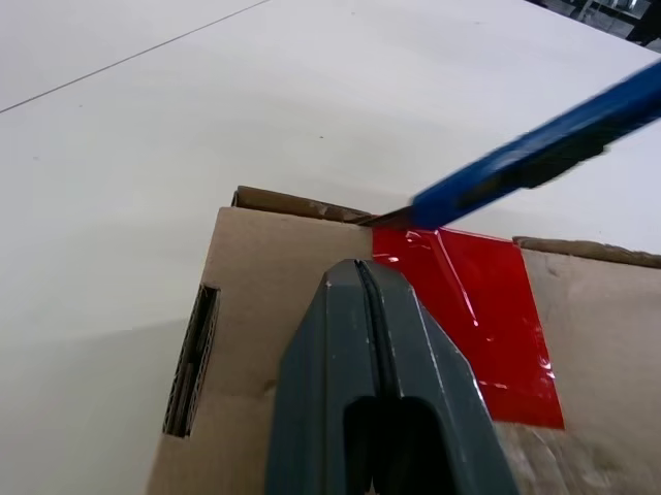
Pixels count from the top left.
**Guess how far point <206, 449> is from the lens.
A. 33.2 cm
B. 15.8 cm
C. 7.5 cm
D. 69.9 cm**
C

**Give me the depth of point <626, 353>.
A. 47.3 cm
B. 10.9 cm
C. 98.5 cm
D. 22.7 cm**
B

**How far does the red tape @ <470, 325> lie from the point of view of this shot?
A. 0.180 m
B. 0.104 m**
B

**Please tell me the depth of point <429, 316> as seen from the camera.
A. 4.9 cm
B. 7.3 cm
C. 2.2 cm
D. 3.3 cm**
B

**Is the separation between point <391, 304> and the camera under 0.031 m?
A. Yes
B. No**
B

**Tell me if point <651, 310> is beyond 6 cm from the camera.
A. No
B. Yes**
B

